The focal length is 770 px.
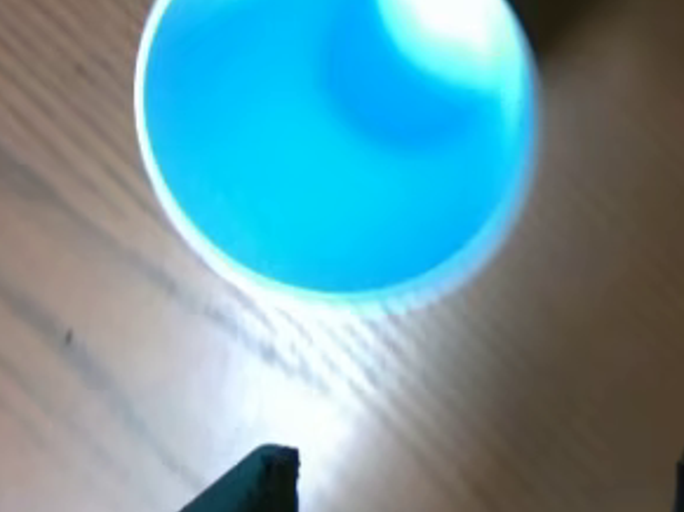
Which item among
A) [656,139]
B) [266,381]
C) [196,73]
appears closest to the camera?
[196,73]

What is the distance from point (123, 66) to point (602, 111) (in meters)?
0.145

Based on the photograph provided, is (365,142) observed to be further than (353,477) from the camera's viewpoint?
No

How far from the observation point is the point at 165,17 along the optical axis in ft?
0.503

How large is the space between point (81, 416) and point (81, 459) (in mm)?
18

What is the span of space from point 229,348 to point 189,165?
0.382 feet

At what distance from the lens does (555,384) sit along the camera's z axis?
24.5 centimetres

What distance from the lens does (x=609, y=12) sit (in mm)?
201

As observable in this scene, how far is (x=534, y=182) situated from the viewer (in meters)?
0.223

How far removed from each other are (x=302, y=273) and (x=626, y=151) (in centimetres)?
11.1

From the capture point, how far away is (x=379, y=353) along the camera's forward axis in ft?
0.841

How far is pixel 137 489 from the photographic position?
0.300 meters

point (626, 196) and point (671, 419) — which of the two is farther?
point (671, 419)

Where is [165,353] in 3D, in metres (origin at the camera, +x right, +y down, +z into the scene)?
(-0.058, 0.033, 0.276)

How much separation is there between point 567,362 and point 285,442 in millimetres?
103

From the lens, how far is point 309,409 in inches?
10.65

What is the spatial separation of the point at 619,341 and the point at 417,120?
9.5 centimetres

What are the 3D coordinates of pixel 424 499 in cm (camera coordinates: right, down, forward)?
(3.0, 8.6, 27.3)

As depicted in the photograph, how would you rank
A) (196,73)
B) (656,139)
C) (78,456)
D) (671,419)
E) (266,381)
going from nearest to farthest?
(196,73) → (656,139) → (671,419) → (266,381) → (78,456)

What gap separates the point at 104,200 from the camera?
260mm

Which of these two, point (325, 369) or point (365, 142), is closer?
point (365, 142)

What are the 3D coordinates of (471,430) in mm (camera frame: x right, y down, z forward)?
(44, 59, 259)

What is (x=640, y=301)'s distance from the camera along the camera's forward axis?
0.750ft
